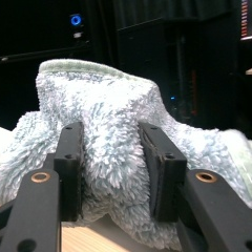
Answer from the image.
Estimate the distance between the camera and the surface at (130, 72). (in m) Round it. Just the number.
1.8

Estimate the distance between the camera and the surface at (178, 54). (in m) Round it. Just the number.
2.2

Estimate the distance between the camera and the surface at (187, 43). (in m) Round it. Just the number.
2.1

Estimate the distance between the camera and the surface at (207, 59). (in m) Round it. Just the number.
2.0

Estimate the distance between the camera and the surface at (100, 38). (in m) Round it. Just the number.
1.6

